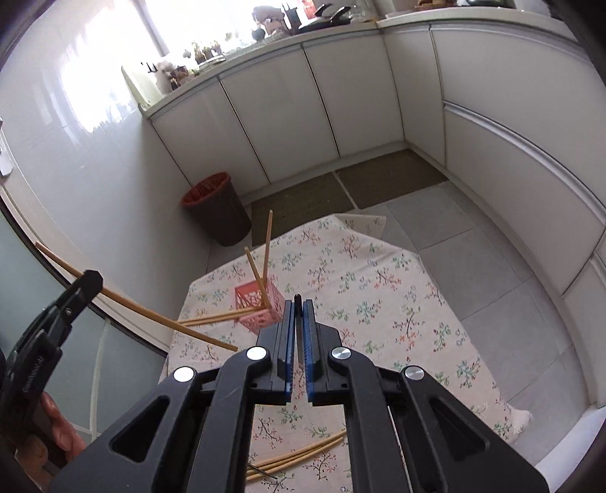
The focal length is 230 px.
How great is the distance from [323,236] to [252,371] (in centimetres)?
49.3

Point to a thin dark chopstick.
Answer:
(297, 303)

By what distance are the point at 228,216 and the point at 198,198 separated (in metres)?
0.21

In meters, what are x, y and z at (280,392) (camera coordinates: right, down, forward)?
(-0.006, 0.047, 0.067)

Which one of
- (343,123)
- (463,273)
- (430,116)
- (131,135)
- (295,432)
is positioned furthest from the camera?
(343,123)

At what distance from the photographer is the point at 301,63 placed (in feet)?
2.63

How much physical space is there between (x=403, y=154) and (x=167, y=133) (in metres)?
1.27

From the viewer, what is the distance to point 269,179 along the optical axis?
1.22 meters

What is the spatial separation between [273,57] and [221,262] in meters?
0.99

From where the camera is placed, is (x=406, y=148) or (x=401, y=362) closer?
(x=401, y=362)

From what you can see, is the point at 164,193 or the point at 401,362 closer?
the point at 401,362

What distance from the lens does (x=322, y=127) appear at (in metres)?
1.05

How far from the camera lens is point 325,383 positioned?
6.8 centimetres

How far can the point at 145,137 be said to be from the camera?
0.80 meters

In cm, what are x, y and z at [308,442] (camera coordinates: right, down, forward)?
(1.4, 30.4, 27.8)

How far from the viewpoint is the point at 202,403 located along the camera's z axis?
63 mm

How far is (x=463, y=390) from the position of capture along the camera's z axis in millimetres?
245

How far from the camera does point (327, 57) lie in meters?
0.79
